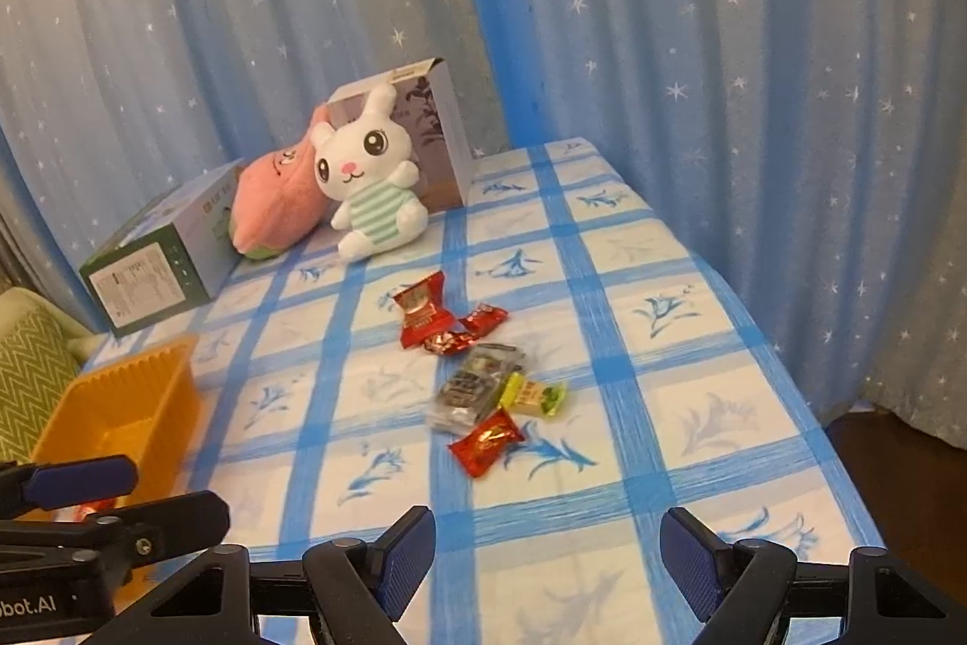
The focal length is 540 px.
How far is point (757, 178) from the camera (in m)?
0.755
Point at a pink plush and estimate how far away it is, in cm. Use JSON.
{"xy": [282, 202], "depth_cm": 61.9}
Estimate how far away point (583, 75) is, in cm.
73.6
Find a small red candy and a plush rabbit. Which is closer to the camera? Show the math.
Small red candy: at (478, 450), depth ≈ 34.9 cm
Plush rabbit: at (366, 170), depth ≈ 53.7 cm
Depths: 34.9 < 53.7
Closer to the camera: small red candy
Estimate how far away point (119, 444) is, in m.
0.444
